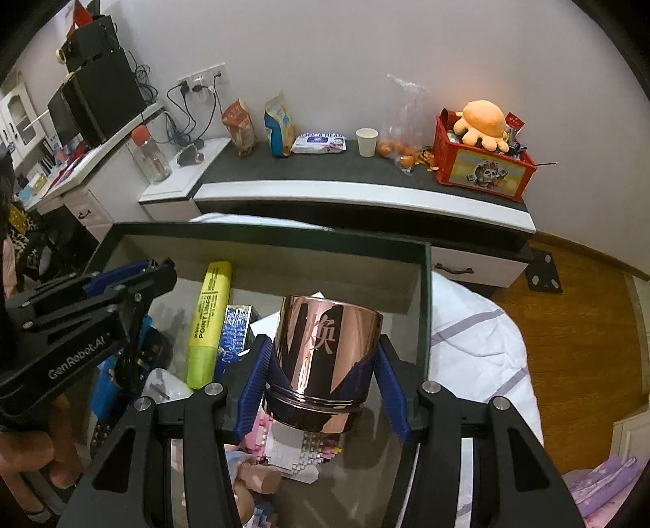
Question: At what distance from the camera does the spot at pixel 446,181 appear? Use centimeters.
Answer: 68.2 centimeters

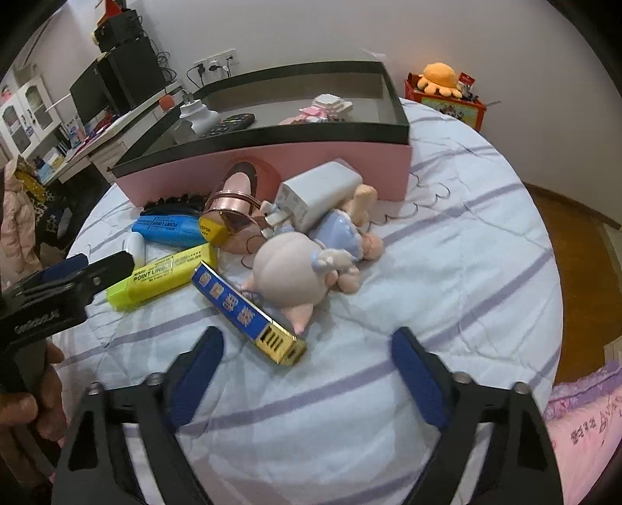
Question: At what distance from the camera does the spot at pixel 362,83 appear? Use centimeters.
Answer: 25.4 centimeters

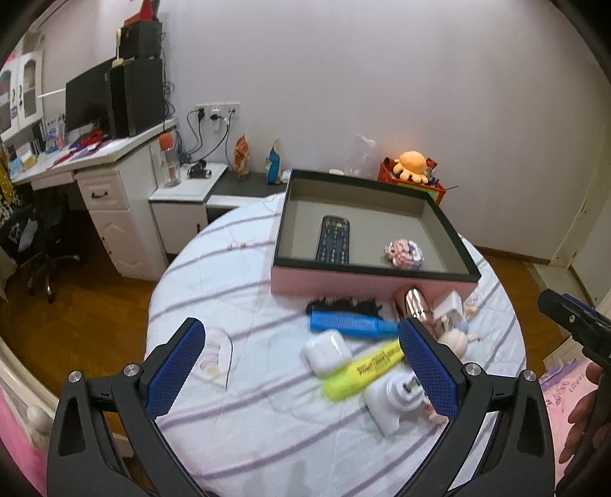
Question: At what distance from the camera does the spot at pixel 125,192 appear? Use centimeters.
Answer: 73.9 centimeters

